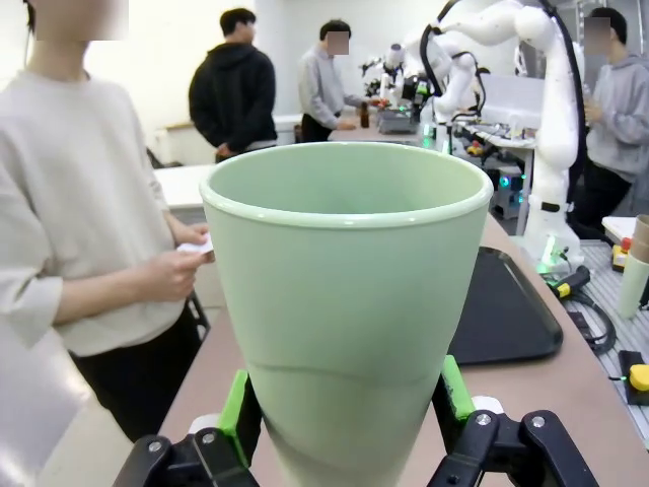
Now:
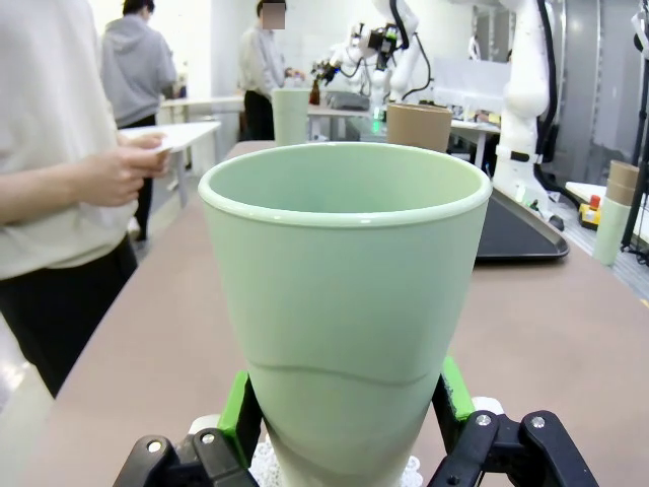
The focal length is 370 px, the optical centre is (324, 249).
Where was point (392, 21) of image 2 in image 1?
[423, 70]
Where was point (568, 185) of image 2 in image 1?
[604, 221]
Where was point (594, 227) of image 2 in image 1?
[625, 270]
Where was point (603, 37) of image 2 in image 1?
[646, 39]
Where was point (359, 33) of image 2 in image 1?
[393, 84]
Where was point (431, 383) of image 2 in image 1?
on the gripper
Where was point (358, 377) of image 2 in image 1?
moved
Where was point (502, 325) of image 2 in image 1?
hidden
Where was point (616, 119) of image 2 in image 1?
out of view
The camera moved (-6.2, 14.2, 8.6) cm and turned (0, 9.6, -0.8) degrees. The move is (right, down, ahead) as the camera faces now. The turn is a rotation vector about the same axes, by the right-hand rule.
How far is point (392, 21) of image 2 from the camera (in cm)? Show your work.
Same point in image 1: (423, 70)
Lens distortion: too large to triangulate
Depth by eye ≈ 90.9 cm
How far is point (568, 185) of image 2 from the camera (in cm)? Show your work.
Same point in image 1: (604, 221)
Lens distortion: too large to triangulate
Depth by eye ≈ 110.4 cm
